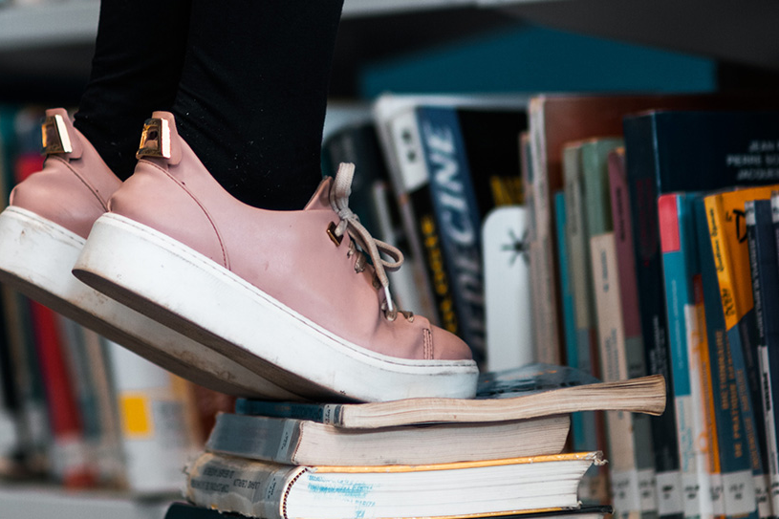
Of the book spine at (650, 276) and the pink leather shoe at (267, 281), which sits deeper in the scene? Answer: the book spine
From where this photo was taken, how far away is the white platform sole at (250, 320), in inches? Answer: 38.4 inches
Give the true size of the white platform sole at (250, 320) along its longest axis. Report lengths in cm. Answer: 23.9 centimetres
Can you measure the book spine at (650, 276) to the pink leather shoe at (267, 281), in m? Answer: 0.316 metres
